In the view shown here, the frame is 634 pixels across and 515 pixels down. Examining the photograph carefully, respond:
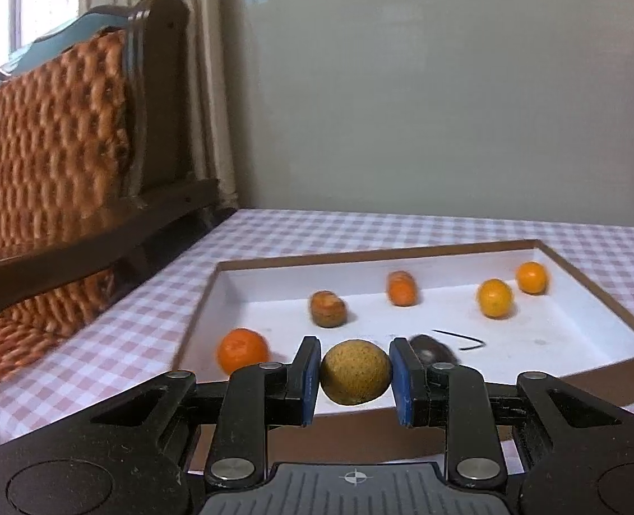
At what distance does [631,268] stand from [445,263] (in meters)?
0.249

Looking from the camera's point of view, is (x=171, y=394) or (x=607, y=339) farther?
(x=607, y=339)

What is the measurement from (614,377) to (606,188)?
0.467 metres

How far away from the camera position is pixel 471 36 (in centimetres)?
53.4

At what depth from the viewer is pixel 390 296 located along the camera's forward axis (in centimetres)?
38.1

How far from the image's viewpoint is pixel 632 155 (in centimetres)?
50.3

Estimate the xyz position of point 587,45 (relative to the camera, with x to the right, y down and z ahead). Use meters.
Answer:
(0.396, -0.317, 0.470)

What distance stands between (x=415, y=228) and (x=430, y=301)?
214mm

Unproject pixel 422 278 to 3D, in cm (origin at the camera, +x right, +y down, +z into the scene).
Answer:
(10.3, 2.1, 40.4)

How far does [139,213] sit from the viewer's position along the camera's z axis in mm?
517

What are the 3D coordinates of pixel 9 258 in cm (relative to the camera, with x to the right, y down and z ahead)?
(-30.4, 0.3, 33.1)

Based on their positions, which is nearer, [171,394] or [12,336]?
[171,394]

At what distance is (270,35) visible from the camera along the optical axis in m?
0.639

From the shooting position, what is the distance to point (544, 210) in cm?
59.3

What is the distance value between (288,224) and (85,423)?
1.874 ft

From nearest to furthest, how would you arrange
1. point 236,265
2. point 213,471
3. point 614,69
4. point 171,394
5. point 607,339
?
point 213,471
point 171,394
point 607,339
point 236,265
point 614,69

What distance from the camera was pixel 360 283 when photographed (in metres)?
0.404

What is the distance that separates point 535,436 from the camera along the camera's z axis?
0.235 feet

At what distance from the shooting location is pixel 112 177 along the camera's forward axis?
1.909 feet

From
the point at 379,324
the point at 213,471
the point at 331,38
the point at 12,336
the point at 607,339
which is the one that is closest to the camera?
the point at 213,471

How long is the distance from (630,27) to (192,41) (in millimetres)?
717

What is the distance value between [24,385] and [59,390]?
4.4 centimetres

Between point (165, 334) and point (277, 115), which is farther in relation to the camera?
point (277, 115)
